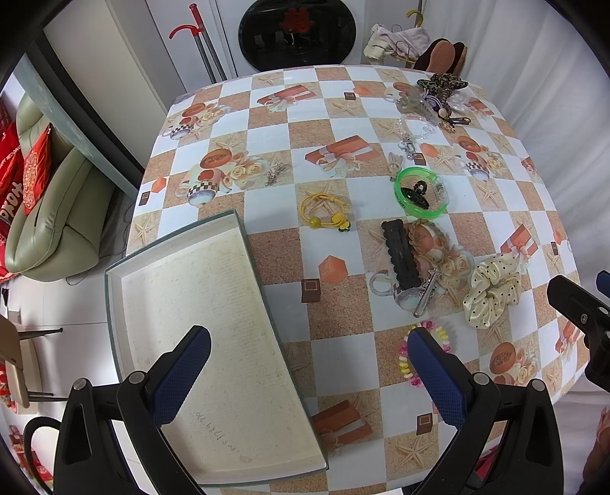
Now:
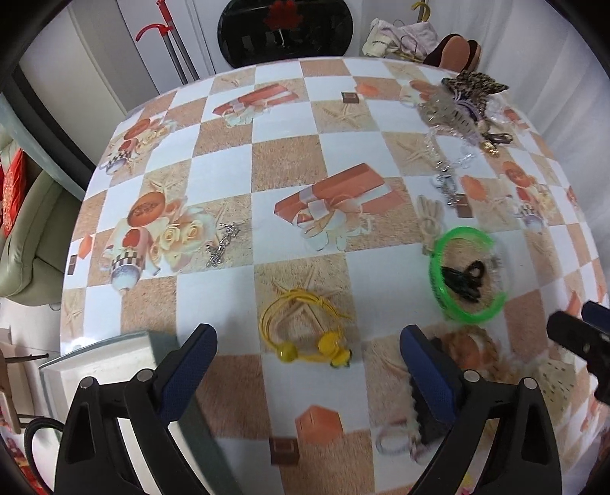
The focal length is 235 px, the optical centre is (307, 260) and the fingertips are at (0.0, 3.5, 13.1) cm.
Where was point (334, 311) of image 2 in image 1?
[340, 203]
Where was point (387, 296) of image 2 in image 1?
[370, 199]
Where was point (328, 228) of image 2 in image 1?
[336, 167]
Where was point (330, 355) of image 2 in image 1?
[338, 223]
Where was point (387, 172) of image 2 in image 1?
[371, 140]
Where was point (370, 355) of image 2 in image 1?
[361, 228]
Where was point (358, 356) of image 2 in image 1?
[354, 228]
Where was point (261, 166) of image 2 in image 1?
[295, 135]
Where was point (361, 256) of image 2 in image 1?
[355, 180]
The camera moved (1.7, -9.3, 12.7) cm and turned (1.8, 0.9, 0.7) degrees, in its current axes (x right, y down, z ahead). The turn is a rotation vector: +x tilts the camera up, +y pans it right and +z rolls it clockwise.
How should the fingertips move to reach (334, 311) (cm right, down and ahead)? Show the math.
Same point in image 1: (340, 203)
Lens distortion: small
With the camera's turn undone = (340, 203) rotated by (-1.8, -0.9, -0.7) degrees = (335, 210)
Parallax in y = 210 − 311 = -101 px
Pixels from centre = 210 − 260 = -50 px
Depth = (focal length × move down − pixels from centre × move ahead) ÷ parallax = (235 × (-9.3) − (-50) × 12.7) ÷ (-101) = (-2185.5 − (-635)) ÷ (-101) = -1550.5 ÷ (-101) = 15.4 cm
Right of the camera = (x − centre x) × depth ÷ focal length = (334 − 307) × 15.4 ÷ 235 = 1.8 cm
Down from the camera = (y − centre y) × depth ÷ focal length = (311 − 260) × 15.4 ÷ 235 = 3.3 cm
Offset = (right, down, depth) − fingertips = (1.8, 3.3, 15.4) − (0.0, 3.5, 13.1) = (1.8, -0.2, 2.3) cm
Would the fingertips close on that exact spot? no
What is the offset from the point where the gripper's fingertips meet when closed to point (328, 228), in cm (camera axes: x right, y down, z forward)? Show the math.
Same point in image 1: (336, 167)
Lens distortion: too large to triangulate
Depth by eye ≈ 17.5 cm
Right of the camera = (x − centre x) × depth ÷ focal length = (328 − 307) × 17.5 ÷ 235 = 1.6 cm
Down from the camera = (y − centre y) × depth ÷ focal length = (228 − 260) × 17.5 ÷ 235 = -2.4 cm
Offset = (right, down, depth) − fingertips = (1.6, -2.4, 17.5) − (0.0, 3.5, 13.1) = (1.6, -5.9, 4.4) cm
Would the fingertips close on that exact spot? no
